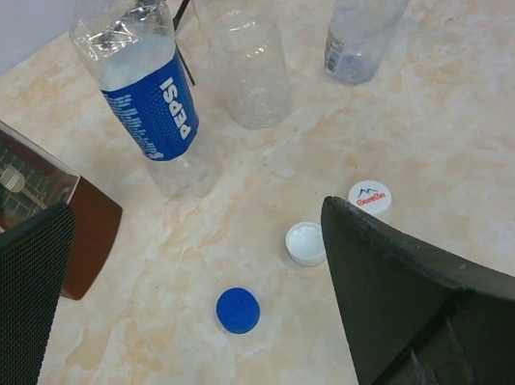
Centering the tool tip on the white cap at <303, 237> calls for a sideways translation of 3 inches to the right.
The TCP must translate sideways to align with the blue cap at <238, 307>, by 1 inch to the right.
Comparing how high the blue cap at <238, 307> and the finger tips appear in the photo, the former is lower.
